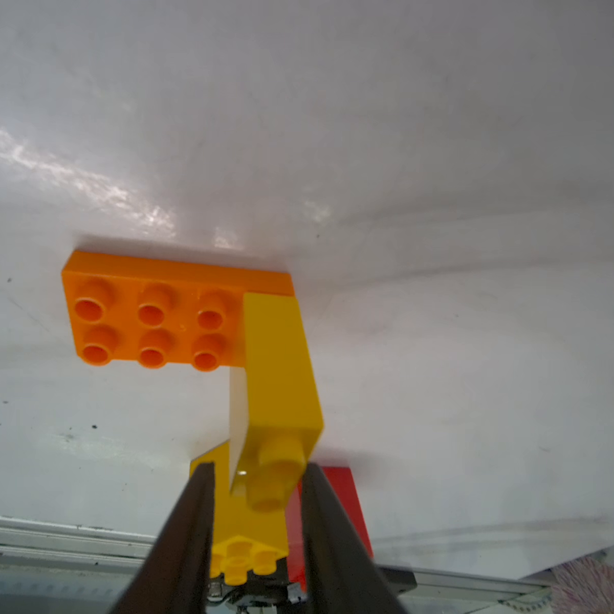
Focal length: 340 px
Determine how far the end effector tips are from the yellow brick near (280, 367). 3.9cm
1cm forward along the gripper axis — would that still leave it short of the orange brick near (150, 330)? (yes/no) yes
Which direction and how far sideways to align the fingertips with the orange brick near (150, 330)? left: 3.3cm
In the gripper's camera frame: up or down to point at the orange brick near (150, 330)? up
